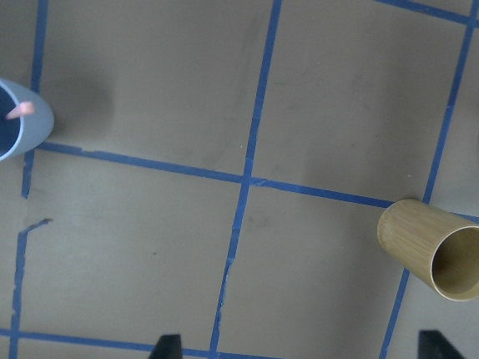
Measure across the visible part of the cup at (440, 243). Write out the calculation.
Real size ≈ 7.8 cm
Endpoints: (422, 280), (455, 215)
Size in the image = √((455 − 422)² + (280 − 215)²) = 73 px
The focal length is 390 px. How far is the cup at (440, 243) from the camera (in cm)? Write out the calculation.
Distance = focal length × real size ÷ size in the image = 390 × 7.8 ÷ 73 = 41.7 cm
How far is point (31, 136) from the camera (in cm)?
36.0
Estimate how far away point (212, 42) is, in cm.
43.6
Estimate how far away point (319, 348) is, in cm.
53.7
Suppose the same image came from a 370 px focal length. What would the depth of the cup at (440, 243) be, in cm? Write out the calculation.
Distance = focal length × real size ÷ size in the image = 370 × 7.8 ÷ 73 = 39.5 cm
